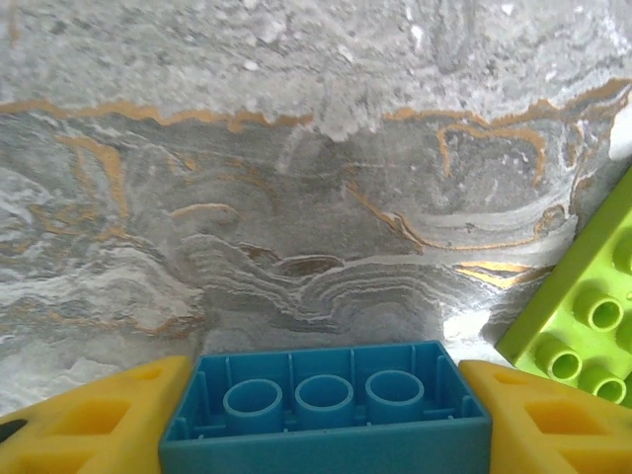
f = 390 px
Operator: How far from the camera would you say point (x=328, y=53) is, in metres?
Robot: I'd estimate 0.088 metres.
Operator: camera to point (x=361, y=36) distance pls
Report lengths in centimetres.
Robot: 8.8 centimetres from the camera.
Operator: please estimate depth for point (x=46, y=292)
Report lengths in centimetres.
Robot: Estimated at 9.6 centimetres.
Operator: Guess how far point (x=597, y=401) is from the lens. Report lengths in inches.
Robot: The camera is 2.7 inches from point (x=597, y=401).
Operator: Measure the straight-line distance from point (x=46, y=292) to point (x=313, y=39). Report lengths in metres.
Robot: Straight line: 0.089 metres.
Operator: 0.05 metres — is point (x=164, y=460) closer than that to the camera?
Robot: Nope.
